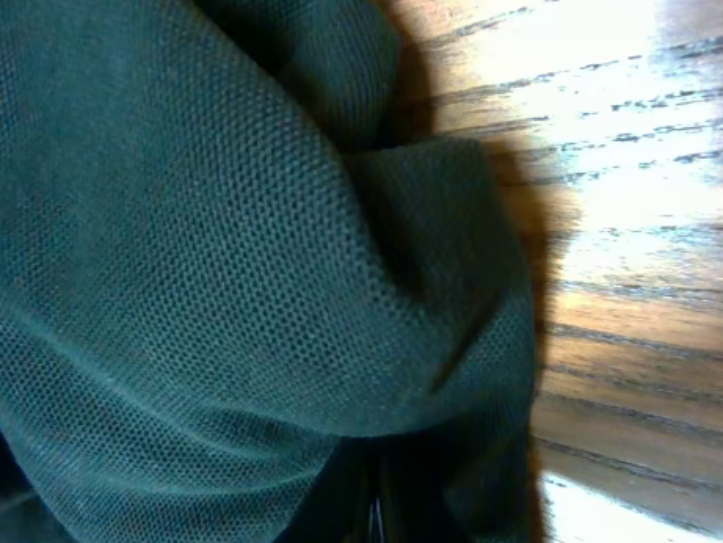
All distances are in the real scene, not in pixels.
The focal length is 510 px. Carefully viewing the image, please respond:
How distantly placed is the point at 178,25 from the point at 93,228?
0.031 metres

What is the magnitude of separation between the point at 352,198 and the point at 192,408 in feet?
0.132

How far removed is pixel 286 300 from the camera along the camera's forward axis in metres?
0.067

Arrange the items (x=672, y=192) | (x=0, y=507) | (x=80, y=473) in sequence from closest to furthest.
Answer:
1. (x=672, y=192)
2. (x=80, y=473)
3. (x=0, y=507)

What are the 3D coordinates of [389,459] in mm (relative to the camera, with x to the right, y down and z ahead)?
(4, 28, 76)

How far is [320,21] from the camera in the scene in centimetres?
7.6

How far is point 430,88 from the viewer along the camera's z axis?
8.0cm

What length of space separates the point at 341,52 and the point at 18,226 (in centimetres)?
5.6

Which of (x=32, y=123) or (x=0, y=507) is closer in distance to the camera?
(x=32, y=123)

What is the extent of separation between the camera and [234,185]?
6.6cm

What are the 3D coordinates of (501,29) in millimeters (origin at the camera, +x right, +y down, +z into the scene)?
(20, -34, 71)

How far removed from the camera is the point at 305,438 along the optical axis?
3.32 inches

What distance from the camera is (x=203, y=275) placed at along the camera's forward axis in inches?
2.71

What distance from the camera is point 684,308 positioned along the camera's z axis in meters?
0.068

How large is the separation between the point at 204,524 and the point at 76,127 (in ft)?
0.229

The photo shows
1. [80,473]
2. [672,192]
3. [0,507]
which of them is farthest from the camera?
[0,507]

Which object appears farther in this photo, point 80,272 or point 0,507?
point 0,507

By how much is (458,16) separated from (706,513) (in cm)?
8.3

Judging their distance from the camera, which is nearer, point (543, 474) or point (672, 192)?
point (672, 192)

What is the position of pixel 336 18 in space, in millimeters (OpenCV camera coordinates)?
(-4, -38, 76)

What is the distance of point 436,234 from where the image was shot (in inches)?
2.67

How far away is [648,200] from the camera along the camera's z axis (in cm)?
6.7

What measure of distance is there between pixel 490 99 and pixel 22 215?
73mm
